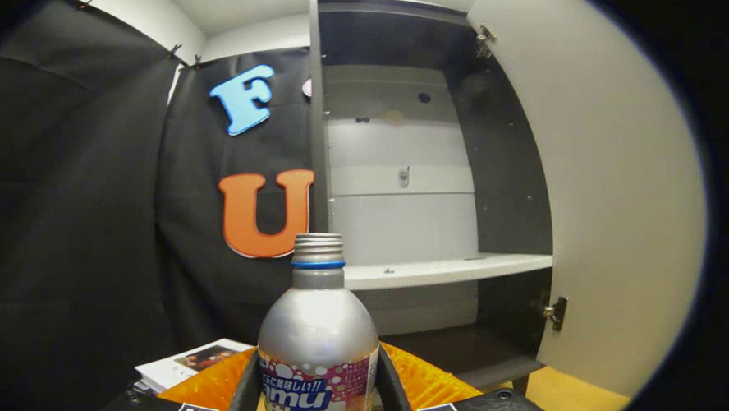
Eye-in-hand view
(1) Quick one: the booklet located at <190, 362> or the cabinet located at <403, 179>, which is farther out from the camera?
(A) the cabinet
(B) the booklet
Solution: A
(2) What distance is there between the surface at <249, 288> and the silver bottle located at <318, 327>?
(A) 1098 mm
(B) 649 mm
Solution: B
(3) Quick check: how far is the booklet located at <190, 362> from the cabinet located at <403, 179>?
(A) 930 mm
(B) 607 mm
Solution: B
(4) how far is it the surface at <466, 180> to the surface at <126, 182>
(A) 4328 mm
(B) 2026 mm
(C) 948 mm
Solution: C
